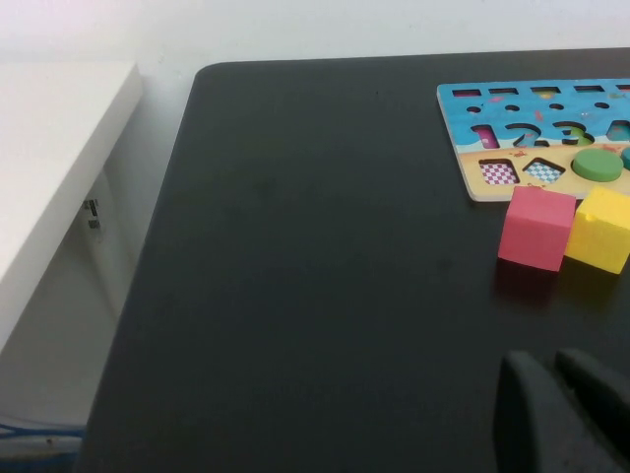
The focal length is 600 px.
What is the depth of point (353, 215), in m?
0.445
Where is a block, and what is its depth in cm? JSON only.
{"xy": [538, 219], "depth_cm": 38.2}
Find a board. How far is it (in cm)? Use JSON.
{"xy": [519, 133], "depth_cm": 53.2}
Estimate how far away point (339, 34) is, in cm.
65.2
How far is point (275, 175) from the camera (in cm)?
48.8
